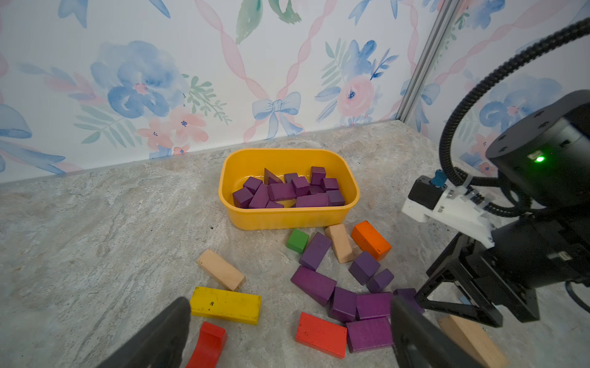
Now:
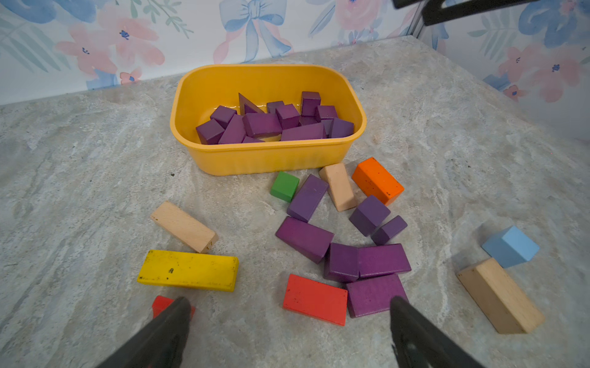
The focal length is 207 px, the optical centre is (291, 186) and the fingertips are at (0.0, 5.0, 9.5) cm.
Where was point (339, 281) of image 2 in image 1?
[340, 320]
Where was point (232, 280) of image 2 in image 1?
[257, 314]
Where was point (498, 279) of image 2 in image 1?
[469, 325]
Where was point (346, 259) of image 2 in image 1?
[346, 300]
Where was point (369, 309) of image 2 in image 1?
[364, 345]
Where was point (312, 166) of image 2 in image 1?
[319, 225]
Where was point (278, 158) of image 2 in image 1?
[293, 219]
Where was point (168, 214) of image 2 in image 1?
[210, 259]
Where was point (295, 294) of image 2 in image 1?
[305, 329]
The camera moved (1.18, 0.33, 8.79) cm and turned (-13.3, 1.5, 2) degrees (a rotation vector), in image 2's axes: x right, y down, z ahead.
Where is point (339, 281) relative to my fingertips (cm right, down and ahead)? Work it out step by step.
Match in image 1: (340, 320)
Lens distortion: small, but non-square pixels can throw off triangulation
Estimated depth ≈ 21.8 cm
Right of the camera ≈ 5.1 cm
Down from the camera ≈ 9.3 cm
From the fingertips = (right, down, depth) - fingertips = (5.1, 9.3, 21.8) - (0.0, 5.0, 9.5) = (5.1, 4.3, 12.3) cm
Would closing now pinch that exact spot? no
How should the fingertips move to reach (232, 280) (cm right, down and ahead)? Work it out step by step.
Match in image 1: (257, 314)
Lens distortion: small
Corrected for the turn = (257, 314) rotated by (13.3, -1.5, -2) degrees = (258, 256)
Parallax in x = 258 - 232 = 26 px
Pixels from centre = 258 - 291 = -33 px
Depth = (focal length × move right - pixels from centre × move ahead) / parallax = (207 × 1.18 - (-33) × 8.79) / 26 = (244.26 - (-290.07)) / 26 = 534.33 / 26 = 20.6 cm
Right of the camera ≈ -5.8 cm
Down from the camera ≈ 8.7 cm
From the fingertips = (right, down, depth) - fingertips = (-5.8, 8.7, 20.6) - (0.0, 5.0, 9.5) = (-5.8, 3.7, 11.1) cm
Would closing now pinch that exact spot? no
